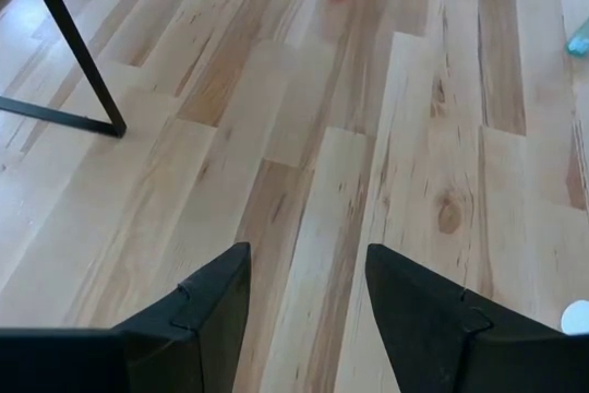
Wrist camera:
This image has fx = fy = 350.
Operator: From the tips of the fingers, how far forward along the approach axis is the white cap at pixel (584, 312)? A rough figure will do. Answer in a sentence.
Robot: The remaining forward travel before the fingers are even with the white cap at pixel (584, 312) is 0.09 metres.
Operator: Say whether the arm needs to shift left or right to align with the white cap at pixel (584, 312). Answer in a sentence.
Robot: Relative to my fingers, the white cap at pixel (584, 312) is on my right.
Operator: Based on the hand-eye camera, up or down to aim at the white cap at pixel (584, 312)? Answer in a sentence.
Robot: The gripper, to aim squarely at the white cap at pixel (584, 312), must move in the image down.
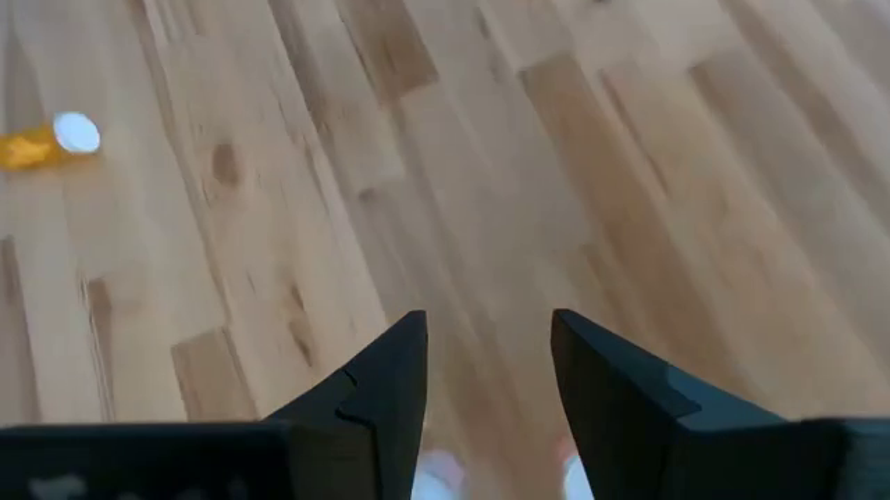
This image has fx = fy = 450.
Operator: From the tips of the fingers, how far forward along the approach axis is the white cap at pixel (75, 129)? A rough figure will do. Answer in a sentence.
Robot: The remaining forward travel before the fingers are even with the white cap at pixel (75, 129) is 0.21 metres.
Operator: Say whether the arm needs to shift left or right to align with the white cap at pixel (75, 129). Answer in a sentence.
Robot: Relative to my fingers, the white cap at pixel (75, 129) is on my left.
Operator: Based on the hand-eye camera, up or down to aim at the white cap at pixel (75, 129)? Answer in a sentence.
Robot: The gripper, to aim squarely at the white cap at pixel (75, 129), must move in the image up.
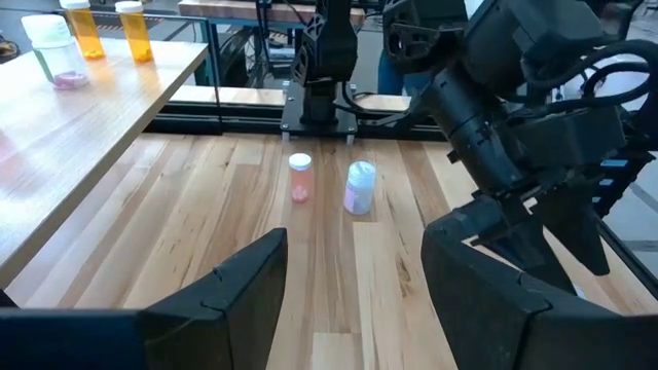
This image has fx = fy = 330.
Operator: From the tips of the fingers, how far forward along the approach axis is the pink medicine bottle? A rough figure will do. Answer in a sentence.
Robot: The remaining forward travel before the fingers are even with the pink medicine bottle is 0.29 metres.
Operator: Say whether the arm needs to shift left or right to align with the pink medicine bottle. Answer in a sentence.
Robot: Relative to my fingers, the pink medicine bottle is on my left.
